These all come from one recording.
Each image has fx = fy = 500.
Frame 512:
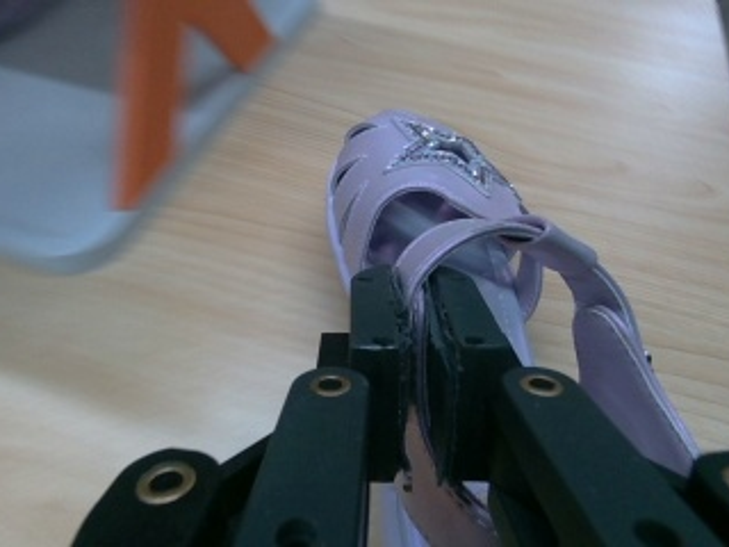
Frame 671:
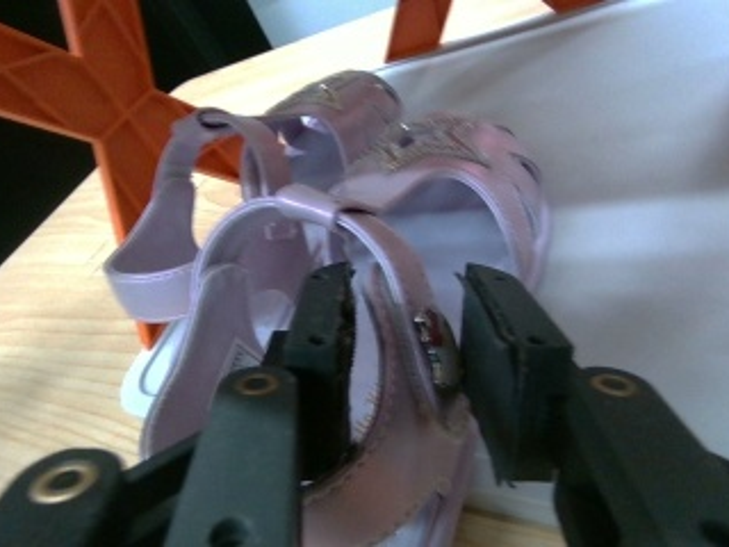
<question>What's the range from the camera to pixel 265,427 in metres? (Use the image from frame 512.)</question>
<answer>0.16</answer>
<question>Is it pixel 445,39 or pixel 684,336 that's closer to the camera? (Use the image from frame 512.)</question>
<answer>pixel 684,336</answer>
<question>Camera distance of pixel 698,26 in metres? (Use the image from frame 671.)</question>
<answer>0.21</answer>
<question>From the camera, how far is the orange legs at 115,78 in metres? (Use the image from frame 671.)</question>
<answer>0.21</answer>
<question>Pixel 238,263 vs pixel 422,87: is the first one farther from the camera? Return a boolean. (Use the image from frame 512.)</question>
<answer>false</answer>
